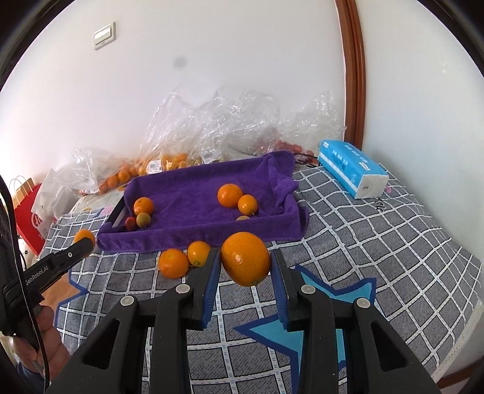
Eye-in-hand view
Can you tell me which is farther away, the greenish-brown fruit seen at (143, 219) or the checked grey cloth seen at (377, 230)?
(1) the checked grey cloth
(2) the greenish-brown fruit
(2) the greenish-brown fruit
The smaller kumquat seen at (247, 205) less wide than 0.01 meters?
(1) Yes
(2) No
(2) No
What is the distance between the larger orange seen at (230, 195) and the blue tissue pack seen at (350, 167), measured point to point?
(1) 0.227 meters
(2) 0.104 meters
(1) 0.227 meters
